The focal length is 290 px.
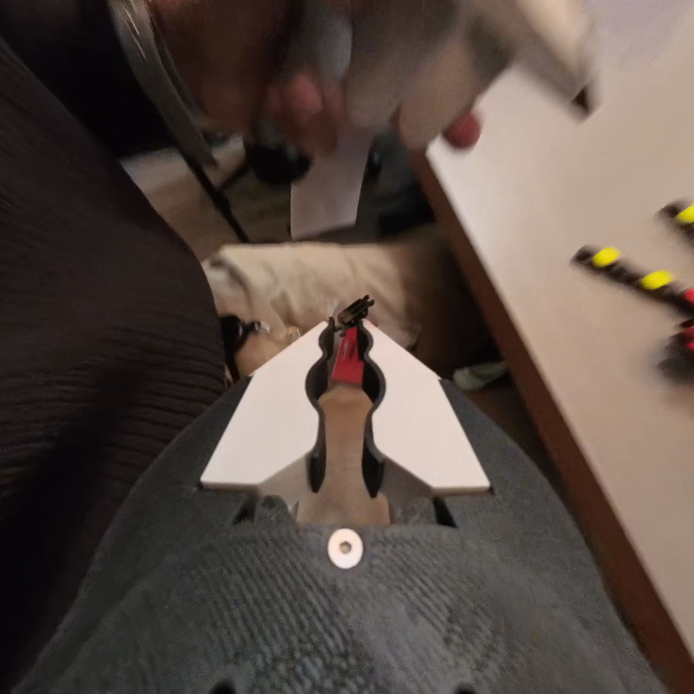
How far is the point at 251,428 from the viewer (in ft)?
0.251

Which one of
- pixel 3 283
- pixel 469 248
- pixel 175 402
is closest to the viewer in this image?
pixel 3 283

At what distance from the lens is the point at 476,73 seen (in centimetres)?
11.9

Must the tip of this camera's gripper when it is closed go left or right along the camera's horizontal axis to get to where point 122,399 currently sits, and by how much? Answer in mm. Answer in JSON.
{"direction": "left", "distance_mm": 105}

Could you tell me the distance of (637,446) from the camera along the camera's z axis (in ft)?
0.413

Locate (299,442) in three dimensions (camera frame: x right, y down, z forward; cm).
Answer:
(-1.2, 2.4, 7.3)

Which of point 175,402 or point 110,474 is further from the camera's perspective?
point 175,402

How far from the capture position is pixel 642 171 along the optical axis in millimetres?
179

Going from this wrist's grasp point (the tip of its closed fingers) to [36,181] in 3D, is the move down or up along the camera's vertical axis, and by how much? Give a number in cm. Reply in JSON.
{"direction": "up", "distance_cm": 5.9}

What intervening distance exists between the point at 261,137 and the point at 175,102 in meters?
0.047

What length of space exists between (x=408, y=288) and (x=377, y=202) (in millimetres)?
903

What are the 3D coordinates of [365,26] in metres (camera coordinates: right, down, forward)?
(0.007, -0.115, 0.105)

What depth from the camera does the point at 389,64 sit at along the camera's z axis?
0.102 meters

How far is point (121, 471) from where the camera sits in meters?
0.129

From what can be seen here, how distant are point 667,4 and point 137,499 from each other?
0.464 metres

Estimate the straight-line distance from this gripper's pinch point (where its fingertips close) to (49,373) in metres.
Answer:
0.125

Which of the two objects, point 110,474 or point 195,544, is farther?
point 110,474

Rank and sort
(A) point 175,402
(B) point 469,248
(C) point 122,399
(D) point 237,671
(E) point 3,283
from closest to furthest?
(D) point 237,671 < (E) point 3,283 < (C) point 122,399 < (A) point 175,402 < (B) point 469,248

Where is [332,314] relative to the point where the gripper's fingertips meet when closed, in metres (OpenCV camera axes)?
(-0.014, -0.016, 0.124)

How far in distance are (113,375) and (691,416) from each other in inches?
10.22

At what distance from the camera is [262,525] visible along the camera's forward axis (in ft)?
0.174

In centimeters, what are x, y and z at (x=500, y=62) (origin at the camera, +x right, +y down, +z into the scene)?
(6.0, -11.1, 11.3)

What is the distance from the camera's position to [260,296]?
0.259 meters

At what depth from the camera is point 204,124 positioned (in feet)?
0.547

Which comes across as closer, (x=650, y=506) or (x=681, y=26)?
(x=650, y=506)

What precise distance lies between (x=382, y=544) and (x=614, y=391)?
0.481 ft

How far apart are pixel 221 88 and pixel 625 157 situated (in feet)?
0.805
